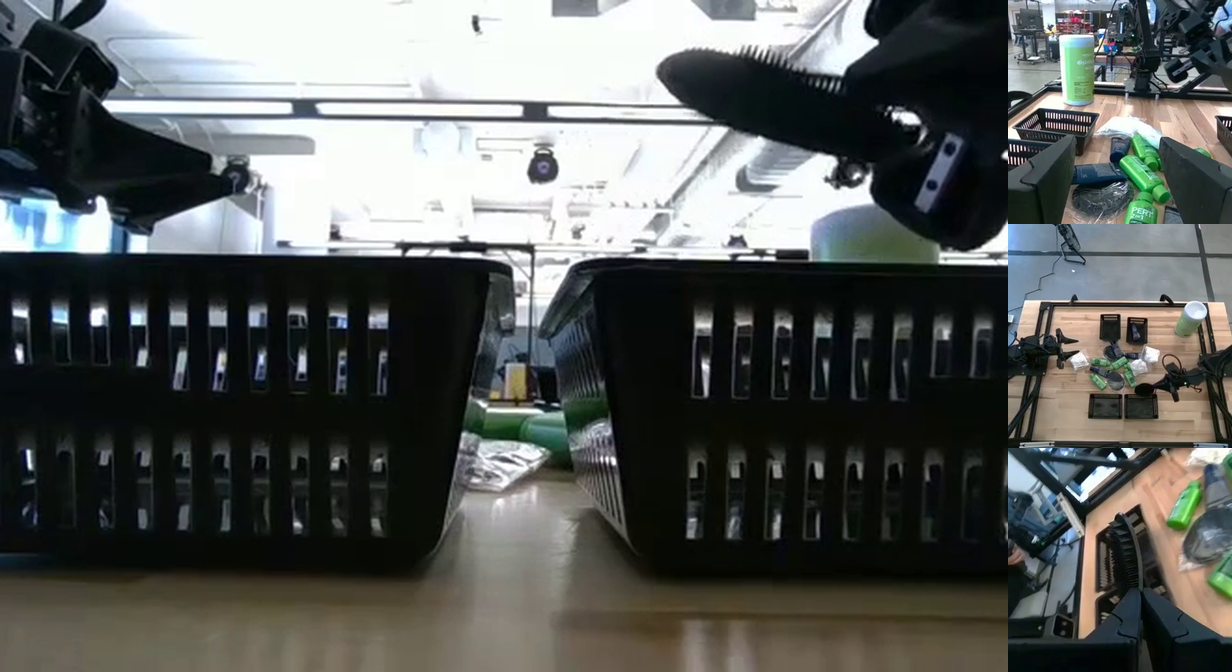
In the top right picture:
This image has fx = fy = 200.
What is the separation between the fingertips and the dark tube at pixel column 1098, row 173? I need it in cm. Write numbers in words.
Twenty-three centimetres.
